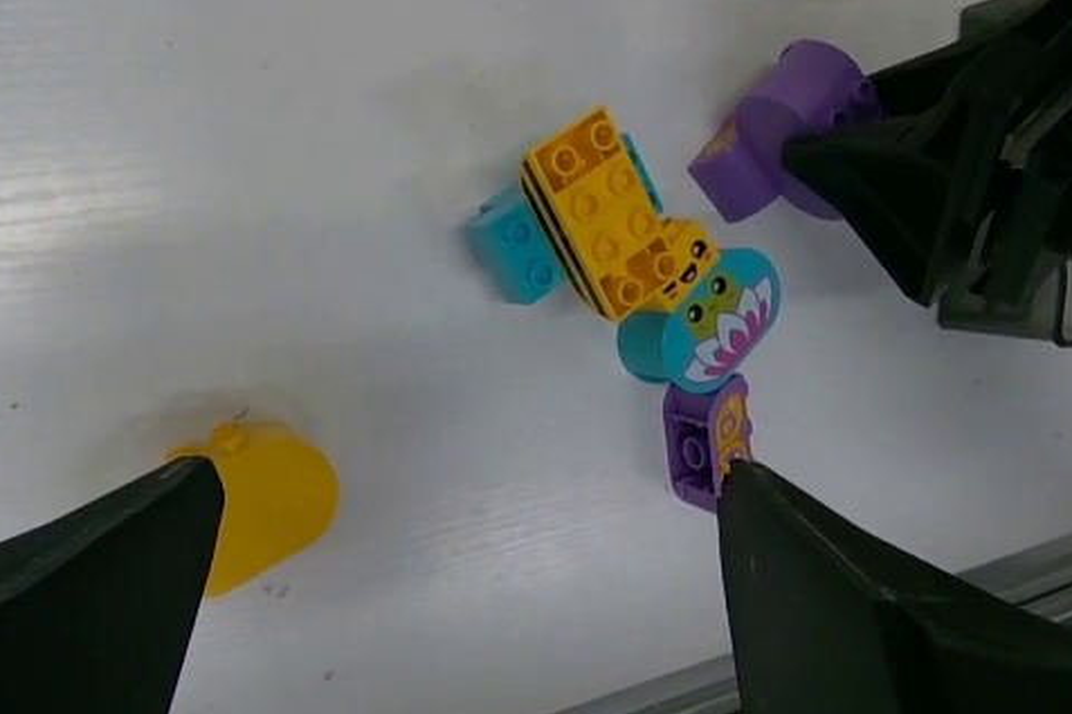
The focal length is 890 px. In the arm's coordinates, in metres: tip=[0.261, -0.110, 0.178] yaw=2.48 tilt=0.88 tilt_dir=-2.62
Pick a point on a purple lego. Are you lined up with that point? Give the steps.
Purple lego: pixel (704, 425)
Where the gripper would land if lowered vertically: (262, 390)
Offset right in the image ≈ 0.166 m
Offset up in the image ≈ -0.016 m
Image right, in the arm's axes = (cos(yaw), sin(yaw)) = (cos(2.48), sin(2.48)) = (-0.789, 0.614)
Image up, in the arm's axes = (-sin(yaw), cos(yaw)) = (-0.614, -0.789)
Move = offset right · image right + offset up · image up = 0.166 · (-0.789, 0.614) + (-0.016) · (-0.614, -0.789) = (-0.121, 0.115) m
Target = tip + move = (0.261, -0.110) + (-0.121, 0.115) = (0.140, 0.005) m
Distance to move = √((-0.121)² + 0.115²) = 0.167 m
Lined up (within 0.02 m)? 0.167 ≥ 0.02, so no
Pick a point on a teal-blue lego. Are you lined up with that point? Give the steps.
Teal-blue lego: pixel (511, 245)
Where the gripper would land if lowered vertically: (262, 390)
Offset right in the image ≈ 0.075 m
Offset up in the image ≈ 0.049 m
Image right, in the arm's axes = (cos(yaw), sin(yaw)) = (cos(2.48), sin(2.48)) = (-0.789, 0.614)
Image up, in the arm's axes = (-sin(yaw), cos(yaw)) = (-0.614, -0.789)
Move = offset right · image right + offset up · image up = 0.075 · (-0.789, 0.614) + 0.049 · (-0.614, -0.789) = (-0.089, 0.007) m
Target = tip + move = (0.261, -0.110) + (-0.089, 0.007) = (0.172, -0.103) m
Distance to move = √((-0.089)² + 0.007²) = 0.089 m
Lined up (within 0.02 m)? 0.089 ≥ 0.02, so no
